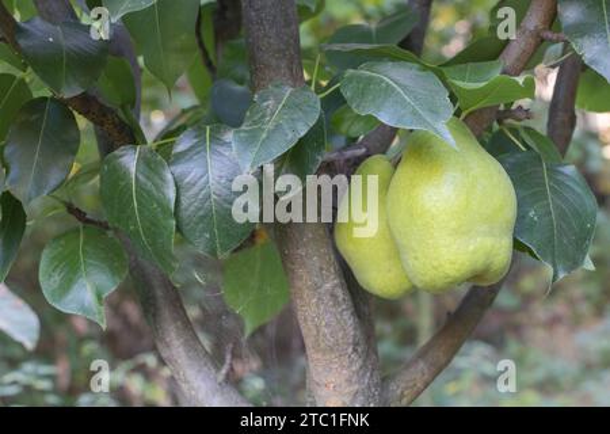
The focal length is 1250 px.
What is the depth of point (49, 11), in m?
0.845
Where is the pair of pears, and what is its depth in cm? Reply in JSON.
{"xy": [433, 219], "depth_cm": 74.6}
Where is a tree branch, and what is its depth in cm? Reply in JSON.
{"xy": [564, 102], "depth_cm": 96.8}
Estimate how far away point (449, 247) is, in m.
0.750
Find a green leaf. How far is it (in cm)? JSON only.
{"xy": [208, 190], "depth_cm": 75.9}
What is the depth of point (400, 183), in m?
0.773
